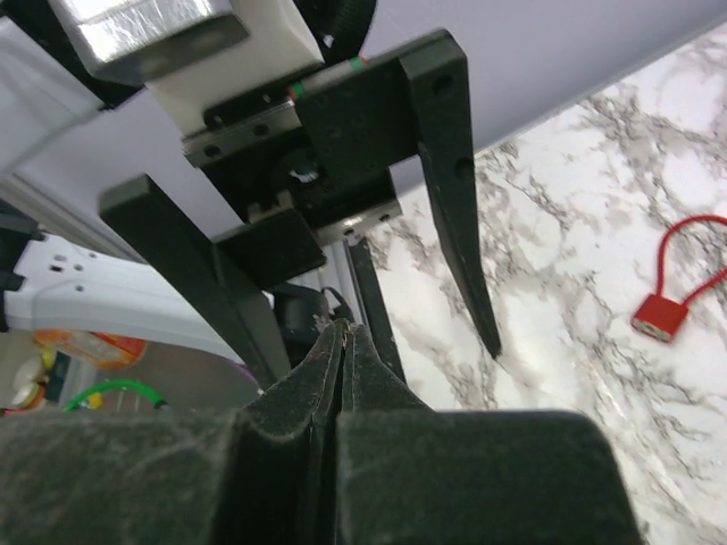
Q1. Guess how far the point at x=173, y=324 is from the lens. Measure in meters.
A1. 0.368 m

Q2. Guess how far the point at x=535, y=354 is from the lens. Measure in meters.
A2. 0.428 m

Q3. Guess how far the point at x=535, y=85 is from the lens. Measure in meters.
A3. 0.615 m

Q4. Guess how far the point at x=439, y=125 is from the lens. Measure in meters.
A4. 0.157 m

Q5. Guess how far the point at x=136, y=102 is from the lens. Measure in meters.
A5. 0.524 m

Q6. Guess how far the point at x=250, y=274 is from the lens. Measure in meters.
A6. 0.220 m

